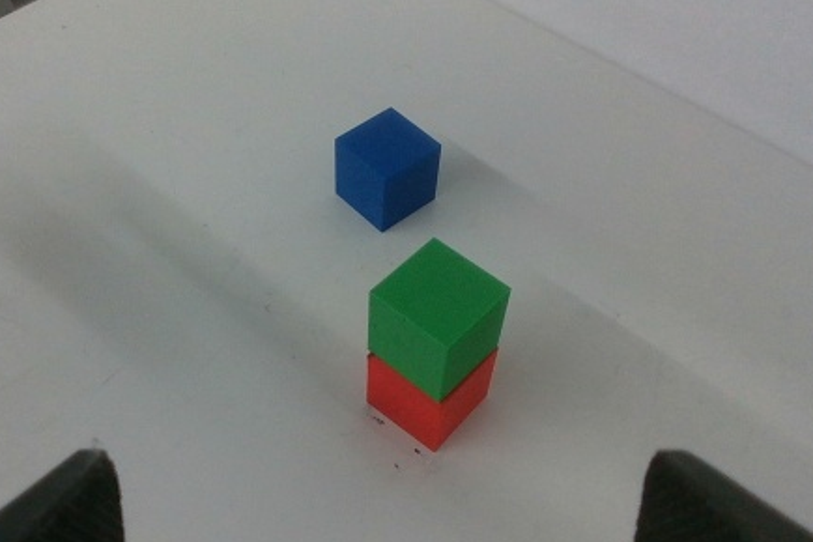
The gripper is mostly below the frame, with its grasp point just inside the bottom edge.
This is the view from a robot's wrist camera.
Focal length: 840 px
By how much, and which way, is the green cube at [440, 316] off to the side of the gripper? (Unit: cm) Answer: right by 4.5 cm
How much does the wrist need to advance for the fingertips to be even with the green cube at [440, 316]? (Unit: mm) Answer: 272 mm
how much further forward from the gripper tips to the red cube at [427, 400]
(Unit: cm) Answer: 29.5 cm
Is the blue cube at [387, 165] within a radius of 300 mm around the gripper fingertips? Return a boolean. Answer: false
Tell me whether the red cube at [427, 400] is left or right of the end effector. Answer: right
